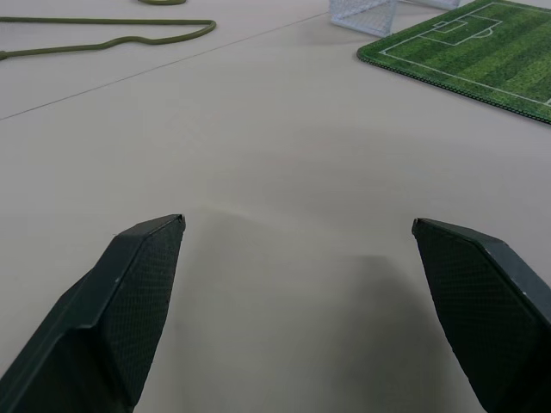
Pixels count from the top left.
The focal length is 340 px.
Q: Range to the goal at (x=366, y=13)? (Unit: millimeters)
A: 276 millimeters
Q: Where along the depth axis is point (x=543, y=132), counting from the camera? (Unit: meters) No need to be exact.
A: 0.16 meters
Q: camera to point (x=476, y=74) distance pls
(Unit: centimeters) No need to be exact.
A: 21 centimeters
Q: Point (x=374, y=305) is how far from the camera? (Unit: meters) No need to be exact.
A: 0.10 meters
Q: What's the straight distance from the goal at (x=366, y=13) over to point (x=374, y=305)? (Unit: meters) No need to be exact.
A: 0.26 meters
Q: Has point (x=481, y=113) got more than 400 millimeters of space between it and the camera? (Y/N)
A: N
